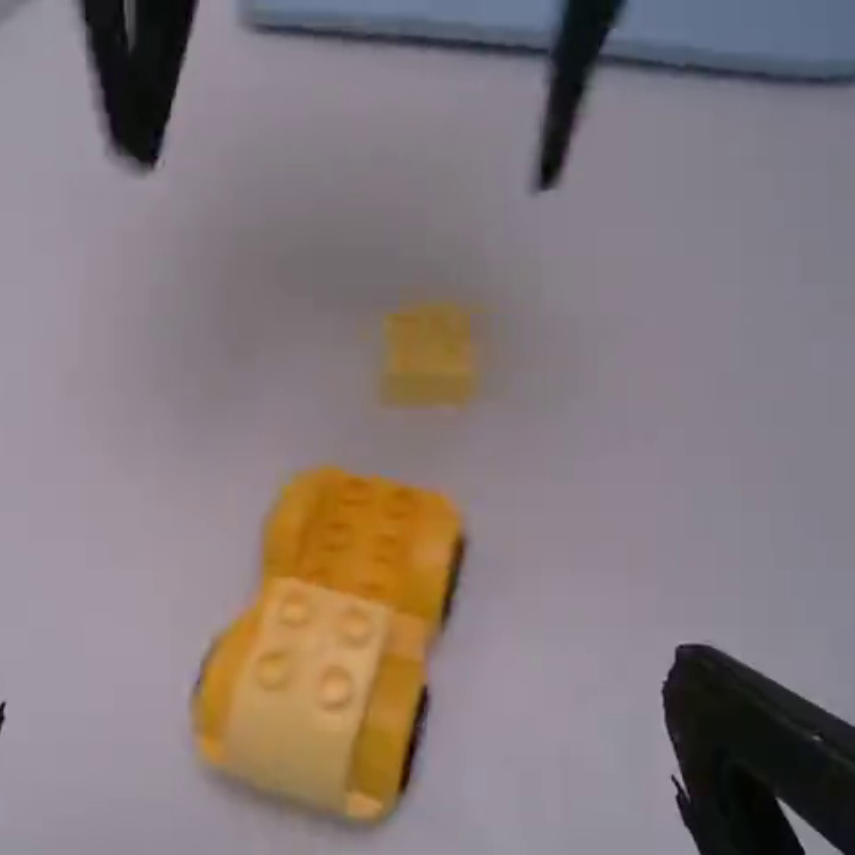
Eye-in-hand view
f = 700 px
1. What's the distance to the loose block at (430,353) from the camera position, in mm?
That's 258 mm.
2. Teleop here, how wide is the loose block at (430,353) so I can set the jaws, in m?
Something like 0.034 m.
